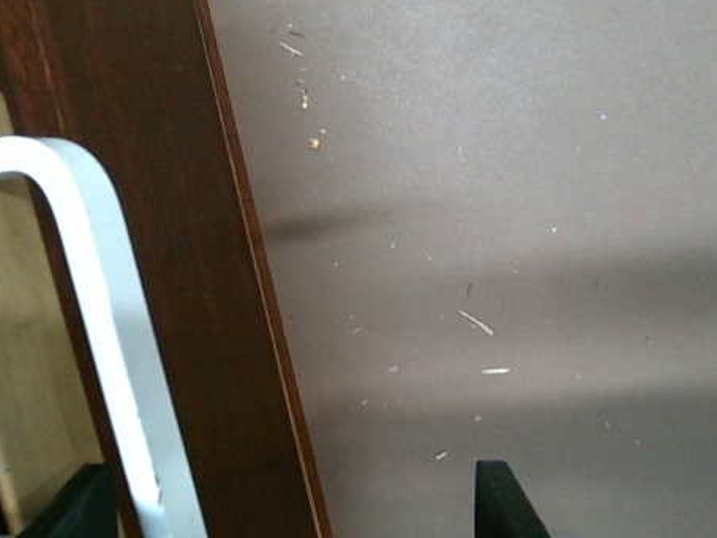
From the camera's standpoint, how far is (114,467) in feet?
0.50

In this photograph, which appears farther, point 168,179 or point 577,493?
point 577,493

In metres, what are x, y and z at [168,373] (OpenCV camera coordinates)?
(-0.063, 0.034, 0.201)

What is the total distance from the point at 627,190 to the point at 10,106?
0.21 meters

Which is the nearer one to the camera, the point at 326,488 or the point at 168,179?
the point at 168,179

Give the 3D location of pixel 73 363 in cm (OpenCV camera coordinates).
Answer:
(-7.0, 2.3, 14.8)

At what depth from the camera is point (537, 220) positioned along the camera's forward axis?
0.25 meters

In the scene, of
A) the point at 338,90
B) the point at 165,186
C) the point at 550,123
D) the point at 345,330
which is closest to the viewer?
the point at 165,186

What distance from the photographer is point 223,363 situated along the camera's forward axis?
23.7 centimetres

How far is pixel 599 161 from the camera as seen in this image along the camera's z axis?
0.24 m

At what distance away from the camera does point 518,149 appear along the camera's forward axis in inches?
9.62

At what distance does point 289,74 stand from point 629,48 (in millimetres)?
136

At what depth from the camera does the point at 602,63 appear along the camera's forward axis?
9.04 inches

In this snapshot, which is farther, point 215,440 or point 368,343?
point 368,343

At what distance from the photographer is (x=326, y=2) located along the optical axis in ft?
0.83

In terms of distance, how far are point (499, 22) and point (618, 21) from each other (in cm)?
4.3

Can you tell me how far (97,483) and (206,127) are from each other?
0.510ft

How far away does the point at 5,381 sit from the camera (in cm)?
13.0

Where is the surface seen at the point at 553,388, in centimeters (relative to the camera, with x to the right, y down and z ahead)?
(8.1, 5.0, 25.9)

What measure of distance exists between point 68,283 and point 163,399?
43 millimetres

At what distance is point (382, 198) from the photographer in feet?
0.87

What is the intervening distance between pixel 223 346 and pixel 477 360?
10.8cm

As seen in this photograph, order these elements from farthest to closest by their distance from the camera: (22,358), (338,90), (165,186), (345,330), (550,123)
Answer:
(345,330) > (338,90) > (550,123) > (165,186) > (22,358)
